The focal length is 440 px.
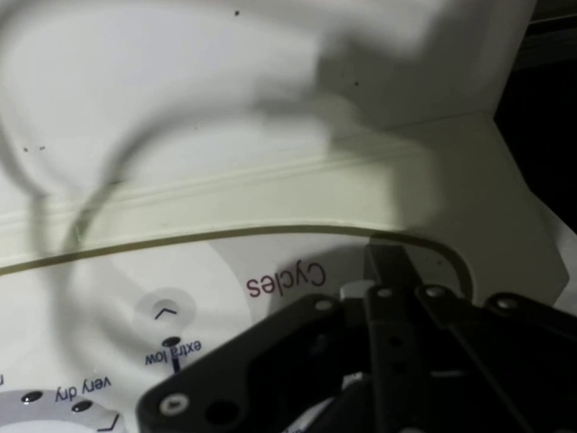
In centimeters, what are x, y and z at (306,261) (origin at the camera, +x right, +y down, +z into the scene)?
(0.7, 1.8, 17.3)

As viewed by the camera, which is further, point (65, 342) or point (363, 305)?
point (65, 342)

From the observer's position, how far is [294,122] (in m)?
0.184

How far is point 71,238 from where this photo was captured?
0.552 ft

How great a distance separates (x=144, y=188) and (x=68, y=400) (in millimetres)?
80

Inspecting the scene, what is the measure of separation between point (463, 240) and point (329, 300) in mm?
89

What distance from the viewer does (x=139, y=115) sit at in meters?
0.163

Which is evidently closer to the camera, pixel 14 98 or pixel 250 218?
pixel 14 98

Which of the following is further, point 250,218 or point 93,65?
point 250,218

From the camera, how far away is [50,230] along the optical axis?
169mm

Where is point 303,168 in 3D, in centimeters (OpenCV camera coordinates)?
(0.7, -2.1, 19.2)

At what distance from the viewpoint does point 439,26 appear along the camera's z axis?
174 millimetres

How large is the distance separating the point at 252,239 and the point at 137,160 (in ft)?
0.176

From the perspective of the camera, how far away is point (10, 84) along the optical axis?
144 mm

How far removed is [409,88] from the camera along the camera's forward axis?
19.0 centimetres

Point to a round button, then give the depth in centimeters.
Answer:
[165, 311], 16.1 centimeters

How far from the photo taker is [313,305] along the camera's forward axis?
0.387 ft

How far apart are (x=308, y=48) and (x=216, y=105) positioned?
4.1 cm
